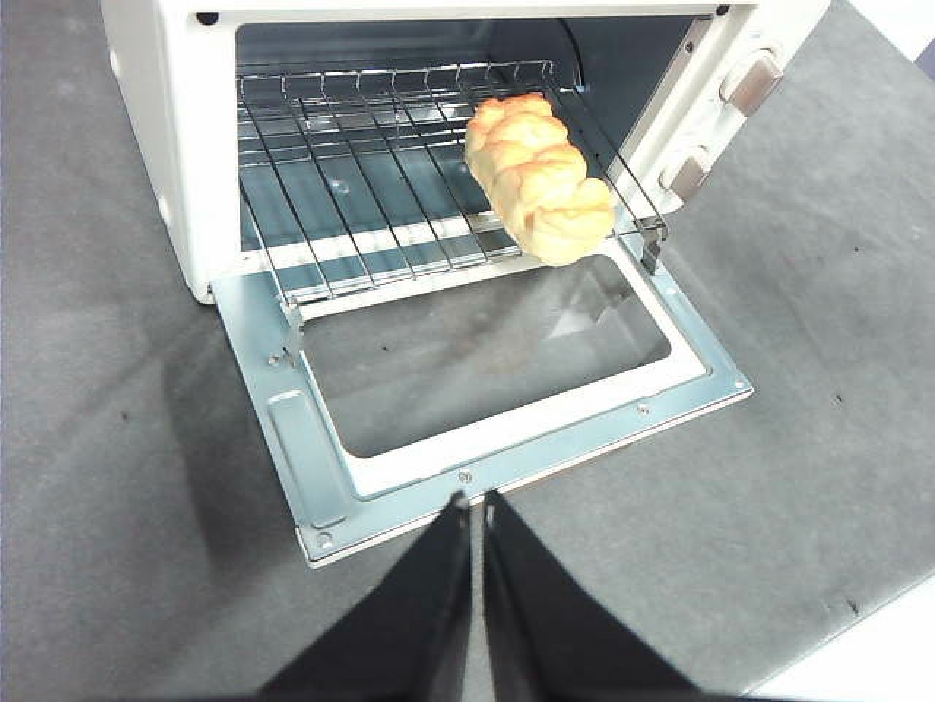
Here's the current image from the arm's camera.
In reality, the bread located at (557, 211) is 5.6 cm wide.
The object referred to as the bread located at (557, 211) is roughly 10.4 cm long.
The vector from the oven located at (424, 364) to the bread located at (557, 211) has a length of 12.7 cm.
